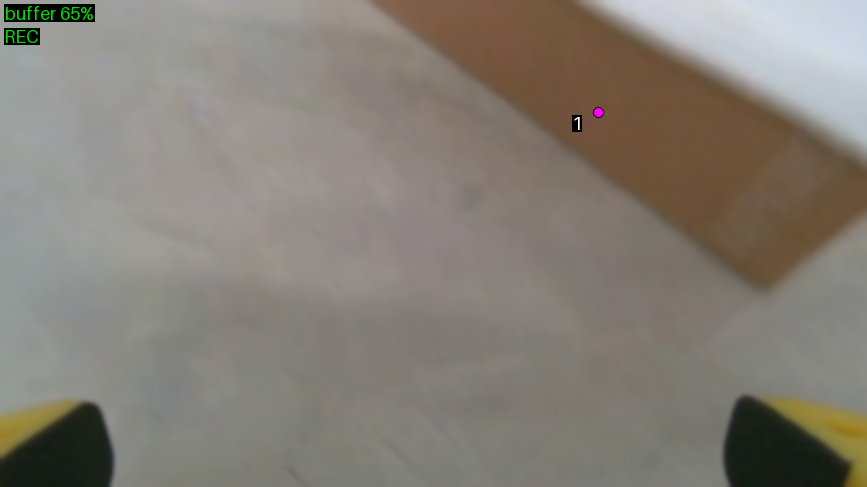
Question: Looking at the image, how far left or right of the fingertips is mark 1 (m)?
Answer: right: 0.050

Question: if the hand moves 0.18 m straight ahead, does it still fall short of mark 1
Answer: no

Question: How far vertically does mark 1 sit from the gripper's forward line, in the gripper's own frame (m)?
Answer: up: 0.017

